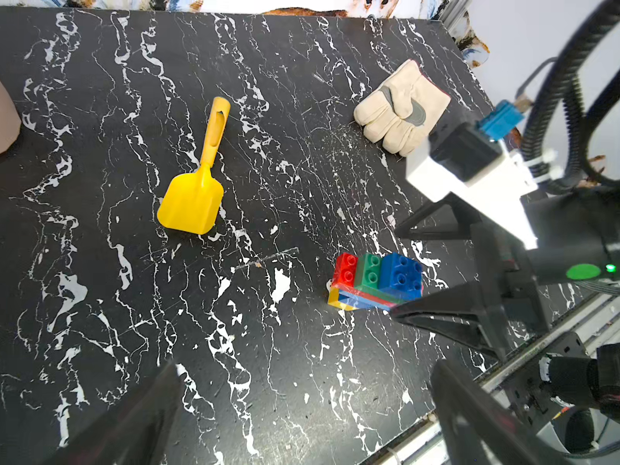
> i need the depth for the spot at column 15, row 196
A) 0.294 metres
B) 0.201 metres
A)
> Estimate the camera's range to the spot at column 427, row 193.
A) 0.160 metres
B) 0.096 metres
A)
> please estimate depth for the spot at column 1, row 205
A) 0.288 metres
B) 0.163 metres
A)
> Depth reading at the spot at column 531, row 48?
A) 5.297 metres
B) 0.592 metres
C) 2.552 metres
D) 1.229 metres
B)
> Quick one: depth of the spot at column 223, row 217?
A) 0.358 metres
B) 0.241 metres
A)
> Which of the spot at column 37, row 161 and the spot at column 386, row 162 is at the front, depth-wise?
A) the spot at column 386, row 162
B) the spot at column 37, row 161
B)
